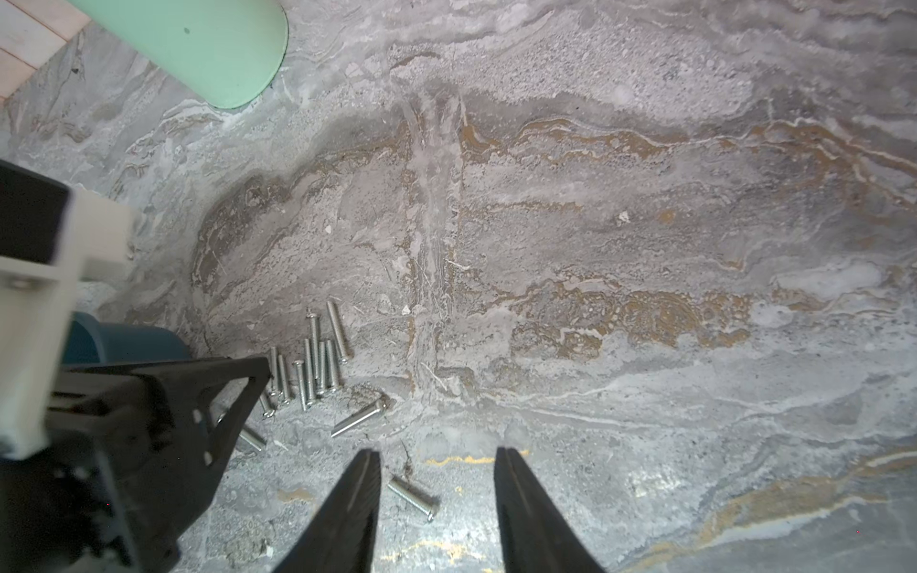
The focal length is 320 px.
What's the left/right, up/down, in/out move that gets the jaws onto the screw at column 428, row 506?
left by 0.009 m; down by 0.116 m; forward by 0.057 m
